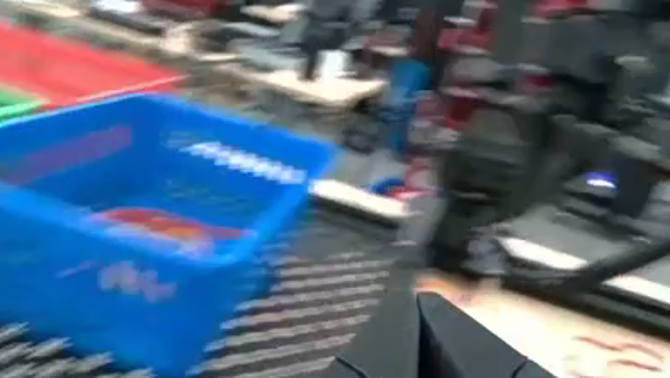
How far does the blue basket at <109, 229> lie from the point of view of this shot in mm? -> 159 millimeters
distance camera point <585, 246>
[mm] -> 3355 millimeters
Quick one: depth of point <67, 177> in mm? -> 247 millimeters
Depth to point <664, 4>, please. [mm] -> 361 millimeters
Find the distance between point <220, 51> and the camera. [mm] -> 1994 millimeters
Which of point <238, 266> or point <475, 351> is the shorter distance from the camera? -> Point <475, 351>
